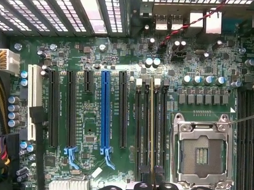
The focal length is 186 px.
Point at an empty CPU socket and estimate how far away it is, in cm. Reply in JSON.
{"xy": [201, 152], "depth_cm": 22.3}
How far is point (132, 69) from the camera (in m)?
0.22
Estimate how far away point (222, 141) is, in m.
0.22
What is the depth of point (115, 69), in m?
0.22
